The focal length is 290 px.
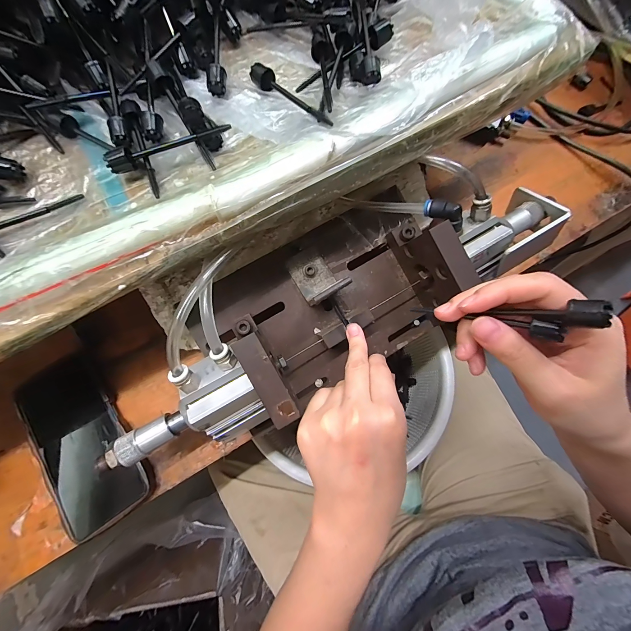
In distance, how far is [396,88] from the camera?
0.675 ft

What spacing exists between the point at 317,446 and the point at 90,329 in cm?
28.5

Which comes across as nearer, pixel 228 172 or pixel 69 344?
pixel 228 172

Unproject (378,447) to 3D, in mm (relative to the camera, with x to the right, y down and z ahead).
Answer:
(37, 77, 170)

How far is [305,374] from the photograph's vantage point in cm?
28.3

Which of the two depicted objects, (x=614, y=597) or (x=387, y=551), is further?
(x=387, y=551)

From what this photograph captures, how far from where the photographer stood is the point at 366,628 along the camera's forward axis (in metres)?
0.310

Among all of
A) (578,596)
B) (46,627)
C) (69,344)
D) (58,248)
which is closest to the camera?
(58,248)

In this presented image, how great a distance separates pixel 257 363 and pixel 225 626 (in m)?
0.533

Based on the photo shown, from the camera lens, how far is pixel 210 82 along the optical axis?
219 mm

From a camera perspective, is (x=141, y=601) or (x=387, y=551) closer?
(x=387, y=551)

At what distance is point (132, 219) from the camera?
18.2 cm

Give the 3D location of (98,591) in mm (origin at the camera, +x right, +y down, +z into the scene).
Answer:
(-361, 460, 482)

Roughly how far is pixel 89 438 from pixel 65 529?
7.8cm

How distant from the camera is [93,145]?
0.705 ft

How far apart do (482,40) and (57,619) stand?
0.881m

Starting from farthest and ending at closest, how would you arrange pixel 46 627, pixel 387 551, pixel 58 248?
pixel 46 627
pixel 387 551
pixel 58 248

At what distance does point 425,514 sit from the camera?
0.403m

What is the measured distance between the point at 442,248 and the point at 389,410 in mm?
134

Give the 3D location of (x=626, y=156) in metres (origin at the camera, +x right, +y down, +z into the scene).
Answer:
(0.407, -0.208, 0.379)

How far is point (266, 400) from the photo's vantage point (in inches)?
8.15

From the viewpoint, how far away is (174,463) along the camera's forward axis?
283 millimetres
